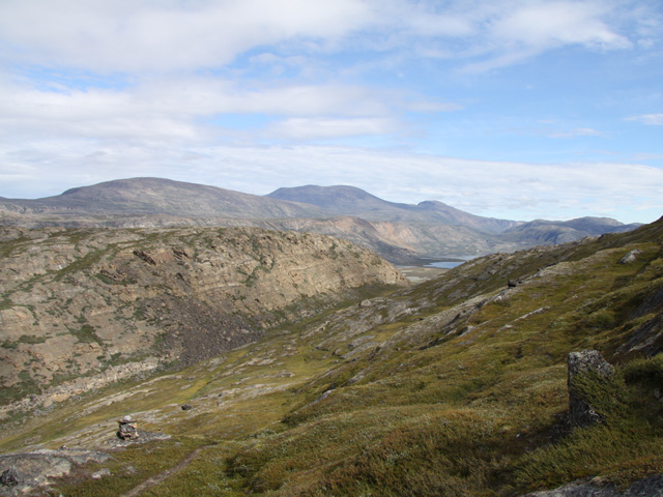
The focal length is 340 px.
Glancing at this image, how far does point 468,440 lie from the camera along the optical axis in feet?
50.9

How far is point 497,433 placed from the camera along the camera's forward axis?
15.6 meters

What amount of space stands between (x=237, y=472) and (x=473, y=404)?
741 inches

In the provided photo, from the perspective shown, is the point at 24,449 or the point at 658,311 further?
the point at 24,449

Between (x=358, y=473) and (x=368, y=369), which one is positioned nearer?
(x=358, y=473)

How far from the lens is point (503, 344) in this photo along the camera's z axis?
143 ft

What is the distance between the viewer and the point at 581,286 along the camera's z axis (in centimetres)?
6550

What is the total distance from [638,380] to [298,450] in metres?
21.9

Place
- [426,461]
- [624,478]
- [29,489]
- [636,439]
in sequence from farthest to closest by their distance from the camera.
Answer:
1. [29,489]
2. [426,461]
3. [636,439]
4. [624,478]

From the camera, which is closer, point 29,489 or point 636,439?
point 636,439

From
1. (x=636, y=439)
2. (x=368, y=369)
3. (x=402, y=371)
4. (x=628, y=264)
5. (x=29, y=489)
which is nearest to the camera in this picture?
(x=636, y=439)

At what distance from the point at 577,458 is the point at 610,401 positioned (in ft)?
11.1

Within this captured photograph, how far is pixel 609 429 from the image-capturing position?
11625 mm

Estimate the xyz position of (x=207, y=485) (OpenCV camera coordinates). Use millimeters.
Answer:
(-8893, 17004, 24719)

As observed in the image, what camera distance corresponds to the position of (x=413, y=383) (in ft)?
128

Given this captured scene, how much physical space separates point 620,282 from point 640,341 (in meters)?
50.8

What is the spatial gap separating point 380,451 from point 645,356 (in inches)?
564

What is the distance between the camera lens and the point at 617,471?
346 inches

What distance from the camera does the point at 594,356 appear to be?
14.1 metres

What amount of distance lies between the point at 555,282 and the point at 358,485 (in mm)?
79445

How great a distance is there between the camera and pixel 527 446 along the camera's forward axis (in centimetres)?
1358

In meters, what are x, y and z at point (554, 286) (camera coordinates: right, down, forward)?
(48.74, 8.26, 75.12)

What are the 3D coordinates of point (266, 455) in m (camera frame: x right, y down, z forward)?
(-5.26, 16.80, 27.97)
